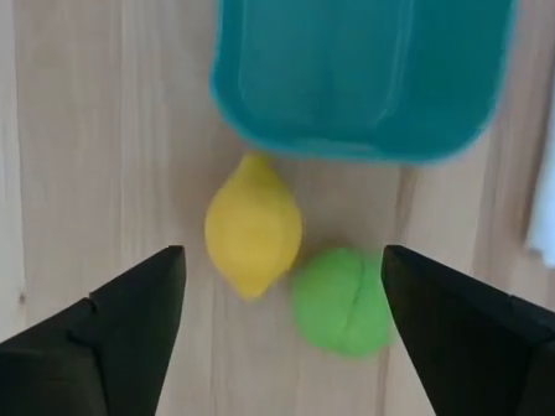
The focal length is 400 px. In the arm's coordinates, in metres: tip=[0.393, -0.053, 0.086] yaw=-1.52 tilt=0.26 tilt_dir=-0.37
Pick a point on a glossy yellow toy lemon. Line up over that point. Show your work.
Glossy yellow toy lemon: pixel (254, 223)
Where the gripper would land: (261, 227)
Gap right in the image ≈ -0.003 m
Gap up in the image ≈ 0.002 m
Image right, in the arm's axes = (cos(yaw), sin(yaw)) = (cos(-1.52), sin(-1.52)) = (0.051, -0.999)
Image up, in the arm's axes = (-sin(yaw), cos(yaw)) = (0.999, 0.051)
Move = gap right * image right + gap up * image up = -0.003 * (0.051, -0.999) + 0.002 * (0.999, 0.051) = (0.002, 0.003) m
Goal = tip + move = (0.393, -0.053) + (0.002, 0.003) = (0.395, -0.050) m
Length of the move = sqrt(0.002^2 + 0.003^2) = 0.004 m
Lined up before moving (within 0.02 m)? 0.004 < 0.02, so yes
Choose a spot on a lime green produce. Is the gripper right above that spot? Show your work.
Lime green produce: pixel (340, 303)
Where the gripper would land: (261, 227)
Gap right in the image ≈ 0.034 m
Gap up in the image ≈ -0.035 m
Image right, in the arm's axes = (cos(yaw), sin(yaw)) = (cos(-1.52), sin(-1.52)) = (0.051, -0.999)
Image up, in the arm's axes = (-sin(yaw), cos(yaw)) = (0.999, 0.051)
Move = gap right * image right + gap up * image up = 0.034 * (0.051, -0.999) + (-0.035) * (0.999, 0.051) = (-0.033, -0.036) m
Goal = tip + move = (0.393, -0.053) + (-0.033, -0.036) = (0.360, -0.089) m
Length of the move = sqrt((-0.033)^2 + (-0.036)^2) = 0.049 m
Lined up (within 0.02 m)? 0.049 >= 0.02, so no
